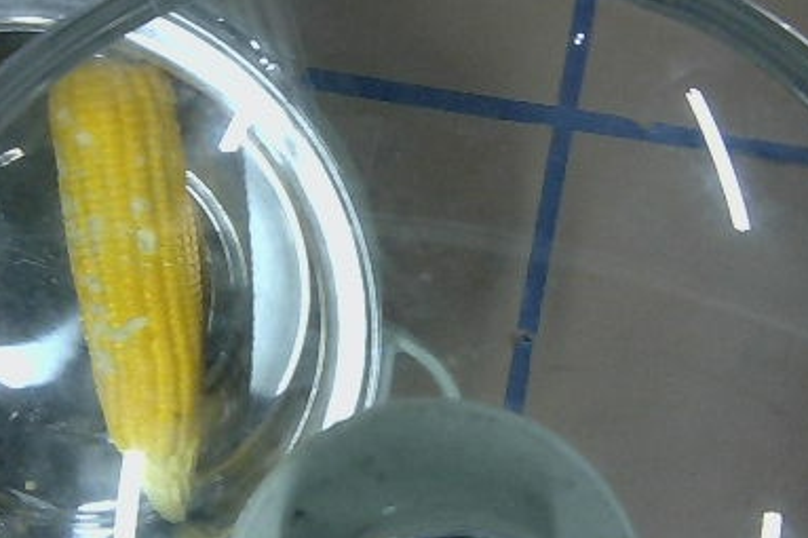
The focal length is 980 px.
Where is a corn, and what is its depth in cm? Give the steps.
Pixel: (131, 226)
Edges: (79, 299), (200, 281)
Span in pixels = sqrt((200 - 79)^2 + (299 - 281)^2) = 122 px
True span ≈ 4.3 cm
Distance = focal length * true span / span in pixels = 980 * 4.3 / 122 = 34.5 cm
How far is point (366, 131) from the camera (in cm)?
44.5
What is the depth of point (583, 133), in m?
0.45
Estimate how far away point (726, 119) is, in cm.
44.8
